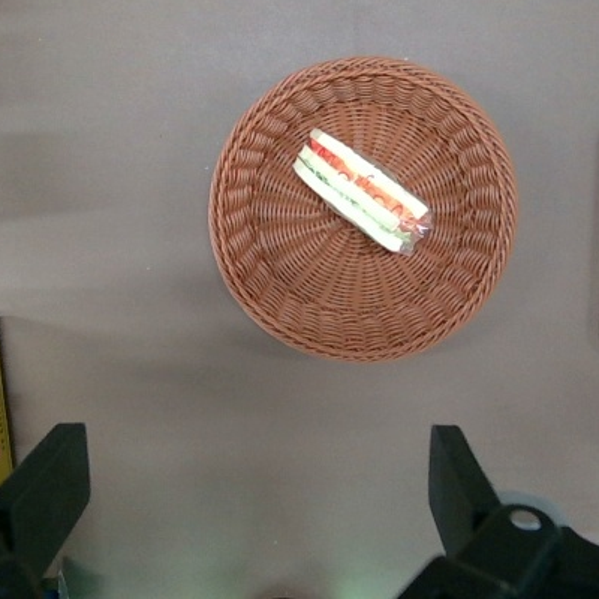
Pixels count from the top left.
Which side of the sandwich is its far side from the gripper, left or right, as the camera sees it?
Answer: right
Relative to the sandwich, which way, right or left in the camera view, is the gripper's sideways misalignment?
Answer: left
